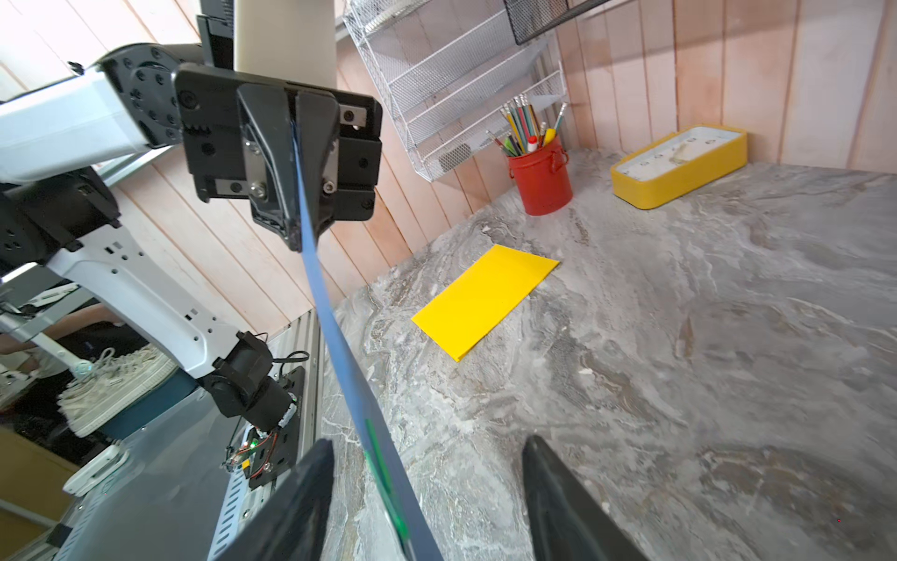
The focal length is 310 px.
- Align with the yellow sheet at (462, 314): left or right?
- I'd say right.
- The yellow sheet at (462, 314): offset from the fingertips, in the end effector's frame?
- The gripper should go 4.6 cm right, 18.1 cm down and 35.4 cm forward.
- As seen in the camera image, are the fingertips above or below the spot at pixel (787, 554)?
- In the camera image, the fingertips are above the spot at pixel (787, 554).
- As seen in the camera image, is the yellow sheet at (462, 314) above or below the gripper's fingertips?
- The yellow sheet at (462, 314) appears above the gripper's fingertips in the camera image.
